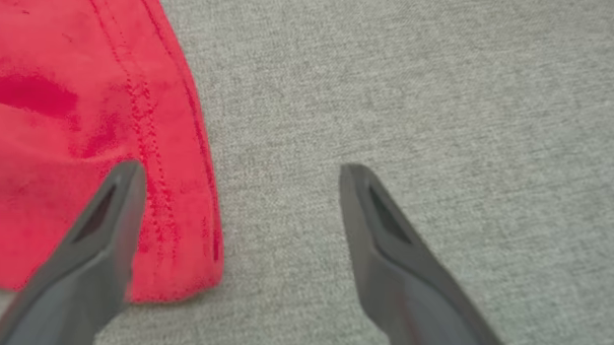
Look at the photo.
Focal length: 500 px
So which is further, the spot at (396, 29) or the spot at (284, 210)? Reply in plain English.
It would be the spot at (396, 29).
From the camera, how far is the spot at (253, 338)? Reply in plain English.
Its depth is about 126 mm.
When you look at this photo, can you tell me which of the two, the spot at (202, 69) or the spot at (569, 237), is positioned farther away from the camera that took it? Reply in plain English.
My answer is the spot at (202, 69).
